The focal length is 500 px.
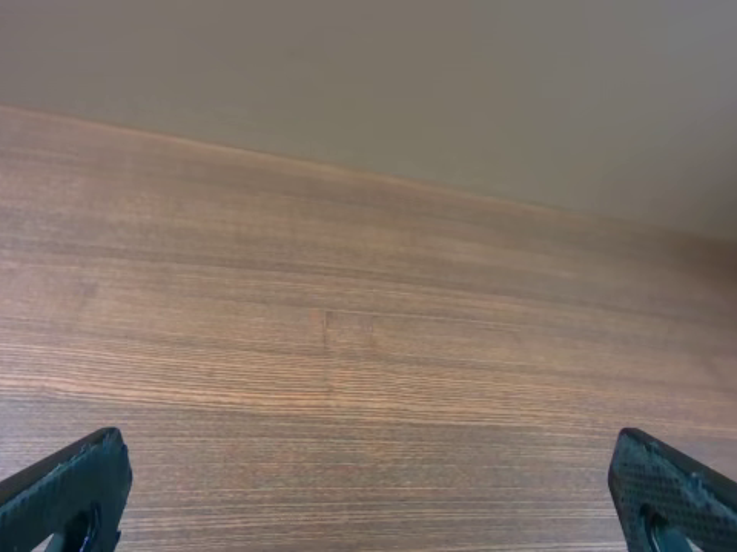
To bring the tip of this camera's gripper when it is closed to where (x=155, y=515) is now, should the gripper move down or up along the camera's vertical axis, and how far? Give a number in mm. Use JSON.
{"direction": "down", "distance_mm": 79}

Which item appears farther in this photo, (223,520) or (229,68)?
(229,68)

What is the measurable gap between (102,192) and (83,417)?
245 millimetres

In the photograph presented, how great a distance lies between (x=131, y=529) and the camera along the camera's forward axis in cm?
22.6

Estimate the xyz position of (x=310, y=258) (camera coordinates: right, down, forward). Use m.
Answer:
(-0.050, -0.016, 0.440)

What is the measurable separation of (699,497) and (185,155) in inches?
21.56

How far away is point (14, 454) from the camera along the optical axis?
9.47 inches

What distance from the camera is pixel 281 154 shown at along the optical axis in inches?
23.52

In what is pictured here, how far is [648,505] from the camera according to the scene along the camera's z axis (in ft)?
0.27

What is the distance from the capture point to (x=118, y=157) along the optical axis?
19.58 inches

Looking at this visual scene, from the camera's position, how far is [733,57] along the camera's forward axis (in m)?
0.59

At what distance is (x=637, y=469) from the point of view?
0.280 ft

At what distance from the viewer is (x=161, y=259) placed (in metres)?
0.39

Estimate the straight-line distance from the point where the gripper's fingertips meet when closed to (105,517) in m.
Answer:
0.05

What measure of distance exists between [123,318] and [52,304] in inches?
1.74

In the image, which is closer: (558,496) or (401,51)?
(558,496)

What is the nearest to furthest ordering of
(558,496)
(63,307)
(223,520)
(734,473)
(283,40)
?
(223,520)
(558,496)
(63,307)
(734,473)
(283,40)

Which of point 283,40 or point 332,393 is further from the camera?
point 283,40

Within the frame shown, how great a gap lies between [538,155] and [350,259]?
0.33 metres

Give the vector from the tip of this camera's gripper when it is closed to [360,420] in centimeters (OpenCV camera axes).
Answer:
(-0.5, 5.6, 21.5)

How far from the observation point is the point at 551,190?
67.9cm

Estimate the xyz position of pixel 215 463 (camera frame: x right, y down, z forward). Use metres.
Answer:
(-0.081, 0.099, 0.263)

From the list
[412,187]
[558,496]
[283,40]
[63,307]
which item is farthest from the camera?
[412,187]

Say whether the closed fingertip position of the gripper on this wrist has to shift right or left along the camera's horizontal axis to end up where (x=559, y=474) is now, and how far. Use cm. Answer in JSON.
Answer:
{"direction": "right", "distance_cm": 12.2}

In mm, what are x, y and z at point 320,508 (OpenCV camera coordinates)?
(-25, 121, 258)

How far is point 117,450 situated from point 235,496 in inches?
7.06

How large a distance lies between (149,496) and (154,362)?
0.288 ft
